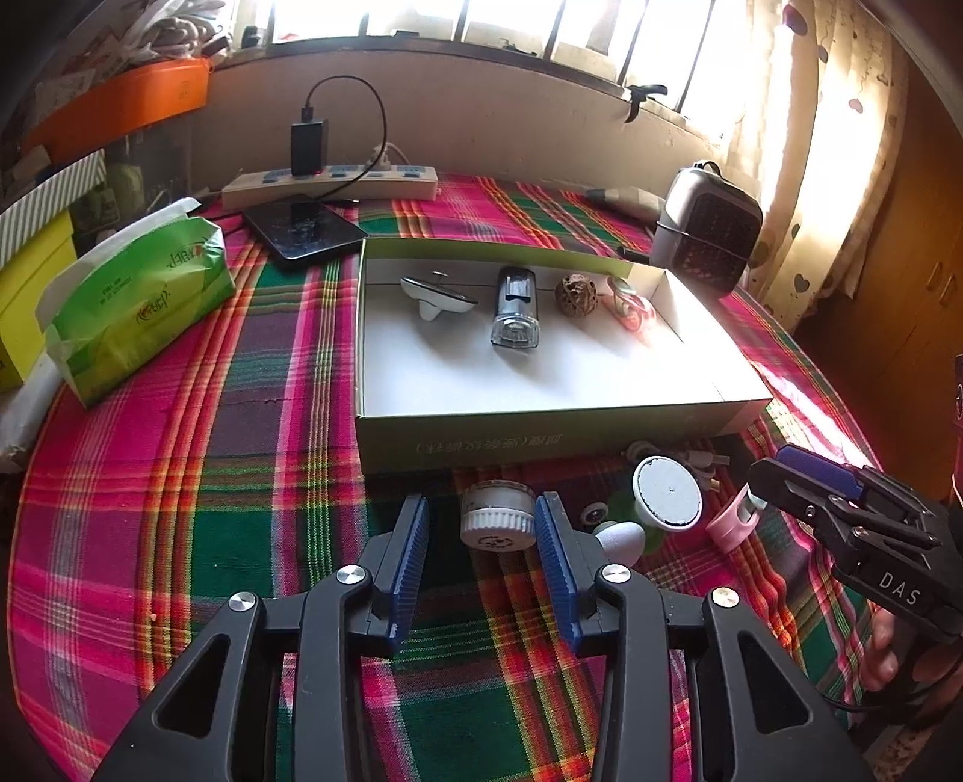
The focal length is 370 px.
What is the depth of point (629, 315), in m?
0.248
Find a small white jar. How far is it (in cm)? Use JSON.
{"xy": [499, 522], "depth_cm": 11.6}
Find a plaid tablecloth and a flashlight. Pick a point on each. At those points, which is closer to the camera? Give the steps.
Plaid tablecloth: pixel (180, 481), depth ~ 12.1 cm
Flashlight: pixel (515, 307), depth ~ 20.4 cm
Depths: 12.1 < 20.4
Closer: plaid tablecloth
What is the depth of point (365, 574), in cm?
7.5
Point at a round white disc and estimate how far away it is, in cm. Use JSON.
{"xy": [667, 500], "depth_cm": 12.6}
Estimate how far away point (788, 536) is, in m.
0.159
